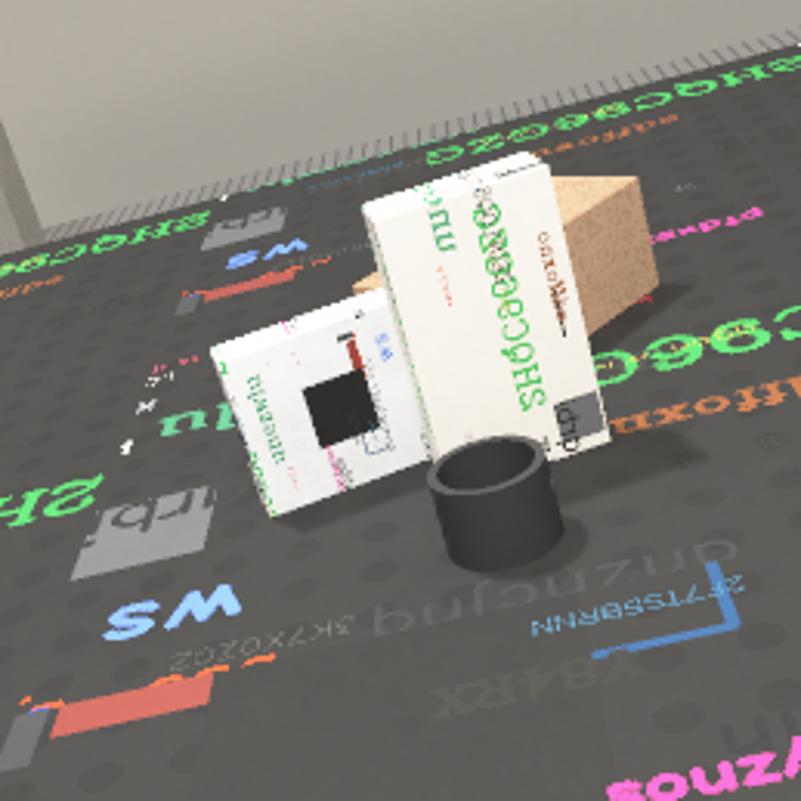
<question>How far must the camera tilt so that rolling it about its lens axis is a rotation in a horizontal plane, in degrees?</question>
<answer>Approx. 67 deg</answer>
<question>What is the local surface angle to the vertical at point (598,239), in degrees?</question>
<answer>Approx. 0 deg</answer>
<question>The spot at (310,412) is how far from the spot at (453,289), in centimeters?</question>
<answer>Approx. 6.8 centimetres</answer>
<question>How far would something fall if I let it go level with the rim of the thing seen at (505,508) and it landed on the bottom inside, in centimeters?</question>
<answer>Approx. 2.1 centimetres</answer>
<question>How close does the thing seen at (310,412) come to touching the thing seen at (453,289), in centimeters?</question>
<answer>Approx. 1.0 centimetres</answer>
